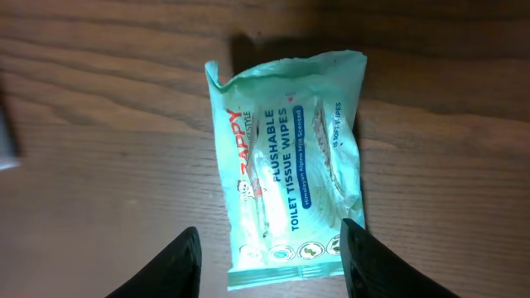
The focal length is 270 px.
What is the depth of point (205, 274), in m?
0.193
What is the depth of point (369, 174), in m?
0.151
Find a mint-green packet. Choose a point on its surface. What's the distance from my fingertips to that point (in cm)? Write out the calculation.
Where the fingertips would meet: pixel (262, 246), depth ≈ 9.5 cm
Mint-green packet: pixel (284, 107), depth ≈ 11.6 cm
Forward = object depth - fingertip depth = 11.6 - 9.5 = 2.1 cm
Right of the fingertips ≈ 1.0 cm
Down from the fingertips ≈ -5.2 cm
Total distance = √(forward² + right² + down²) = √(2.1² + 1.0² + (-5.2)²) = 5.7 cm
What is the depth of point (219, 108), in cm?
11.8
